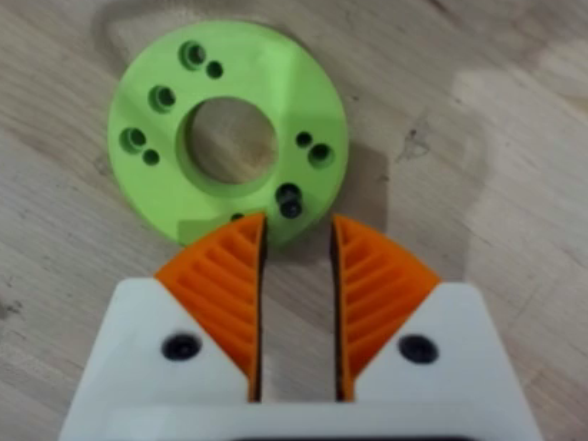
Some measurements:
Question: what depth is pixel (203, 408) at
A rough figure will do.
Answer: 4 inches

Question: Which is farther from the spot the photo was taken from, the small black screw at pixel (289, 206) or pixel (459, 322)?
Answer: The small black screw at pixel (289, 206)

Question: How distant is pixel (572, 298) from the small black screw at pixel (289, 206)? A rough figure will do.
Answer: 5 inches

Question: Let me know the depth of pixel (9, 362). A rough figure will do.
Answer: 10 inches

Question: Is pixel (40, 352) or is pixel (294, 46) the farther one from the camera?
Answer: Pixel (40, 352)

